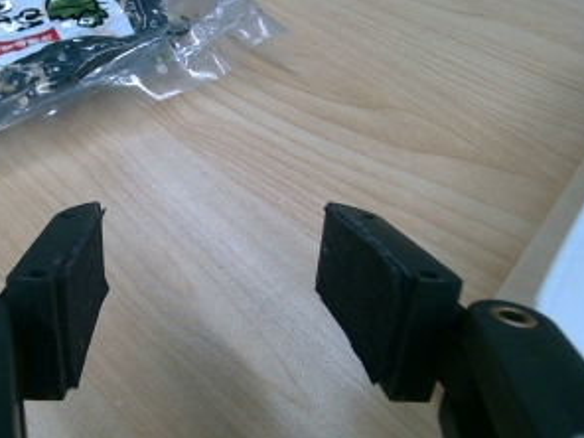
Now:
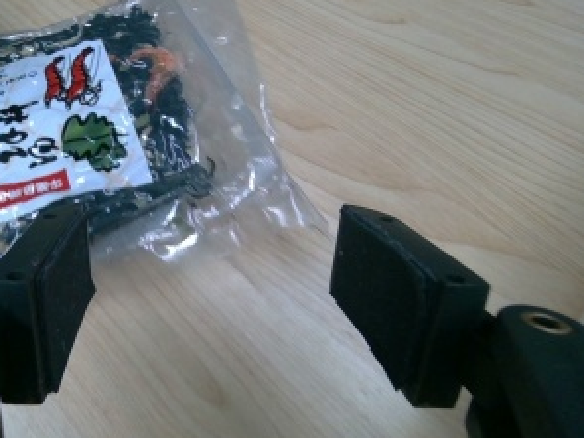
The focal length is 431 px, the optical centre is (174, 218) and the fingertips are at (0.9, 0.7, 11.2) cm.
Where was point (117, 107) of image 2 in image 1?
out of view
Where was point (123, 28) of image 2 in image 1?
out of view
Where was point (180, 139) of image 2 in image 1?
[156, 4]
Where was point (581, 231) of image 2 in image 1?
[548, 145]
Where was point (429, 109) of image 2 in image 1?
[399, 42]
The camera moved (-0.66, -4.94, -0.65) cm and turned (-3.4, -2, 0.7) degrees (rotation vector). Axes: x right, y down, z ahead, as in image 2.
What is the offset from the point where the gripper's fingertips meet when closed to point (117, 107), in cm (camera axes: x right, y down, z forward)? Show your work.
Match in image 1: out of view, so can't triangulate
Depth by eye ~ 20.1 cm
Right of the camera = (x - centre x) * depth / focal length = (117 - 174) * 20.1 / 431 = -2.7 cm
Down from the camera = (y - centre y) * depth / focal length = (107 - 218) * 20.1 / 431 = -5.2 cm
From the fingertips = (right, down, depth) - fingertips = (-2.7, -5.2, 20.1) - (0.9, 0.7, 11.2) = (-3.6, -5.9, 8.9) cm
Would closing now pinch that exact spot? no
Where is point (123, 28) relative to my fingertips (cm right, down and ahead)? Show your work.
Match in image 1: out of view, so can't triangulate
Depth by eye ~ 23.3 cm
Right of the camera = (x - centre x) * depth / focal length = (123 - 174) * 23.3 / 431 = -2.8 cm
Down from the camera = (y - centre y) * depth / focal length = (28 - 218) * 23.3 / 431 = -10.3 cm
From the fingertips = (right, down, depth) - fingertips = (-2.8, -10.3, 23.3) - (0.9, 0.7, 11.2) = (-3.7, -11.0, 12.1) cm
Would closing now pinch that exact spot? no
